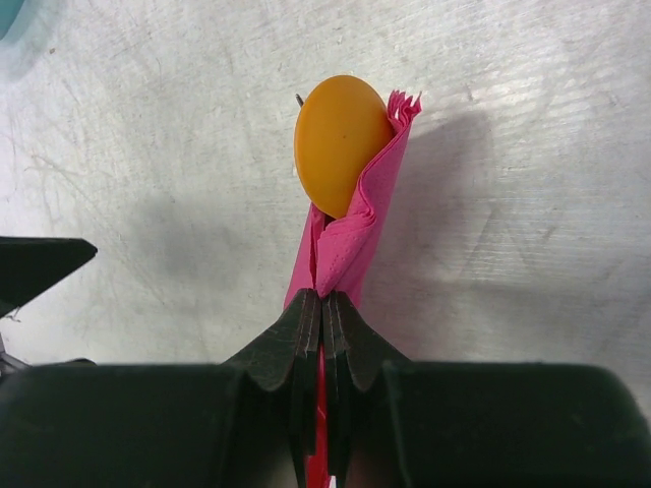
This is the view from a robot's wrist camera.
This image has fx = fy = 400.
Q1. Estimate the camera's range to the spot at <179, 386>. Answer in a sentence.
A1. The camera is separated from the spot at <179, 386> by 3.2 centimeters.

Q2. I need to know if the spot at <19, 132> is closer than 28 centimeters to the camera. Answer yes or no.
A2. no

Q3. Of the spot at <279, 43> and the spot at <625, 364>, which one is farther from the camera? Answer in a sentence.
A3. Of the two, the spot at <625, 364> and the spot at <279, 43>, the farther is the spot at <279, 43>.

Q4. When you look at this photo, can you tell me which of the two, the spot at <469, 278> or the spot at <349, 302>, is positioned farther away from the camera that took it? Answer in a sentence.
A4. Looking at the spot at <469, 278> and the spot at <349, 302>, the one further back is the spot at <469, 278>.

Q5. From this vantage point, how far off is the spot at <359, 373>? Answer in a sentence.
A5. From where the picture was taken, the spot at <359, 373> is about 7.2 centimeters away.

